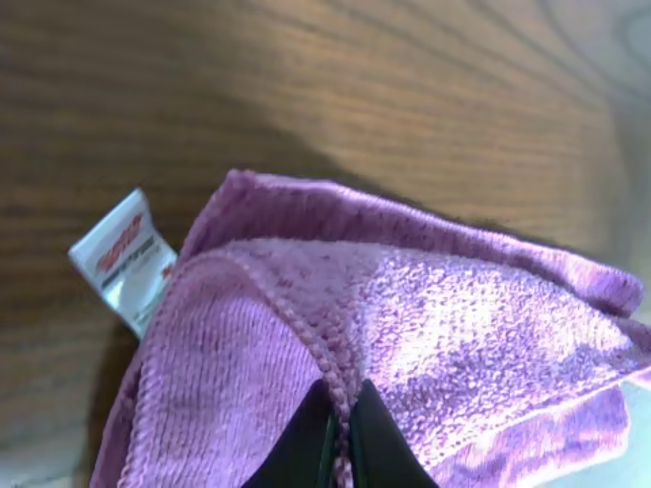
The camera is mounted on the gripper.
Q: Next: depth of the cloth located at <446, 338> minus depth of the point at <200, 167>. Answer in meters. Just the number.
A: 0.038
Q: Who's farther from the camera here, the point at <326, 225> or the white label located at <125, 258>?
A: point at <326, 225>
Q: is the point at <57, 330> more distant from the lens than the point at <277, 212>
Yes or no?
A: No
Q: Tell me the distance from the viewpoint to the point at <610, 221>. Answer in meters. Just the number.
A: 0.297
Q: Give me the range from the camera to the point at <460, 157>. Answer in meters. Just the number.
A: 0.196
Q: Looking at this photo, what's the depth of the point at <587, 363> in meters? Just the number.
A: 0.217
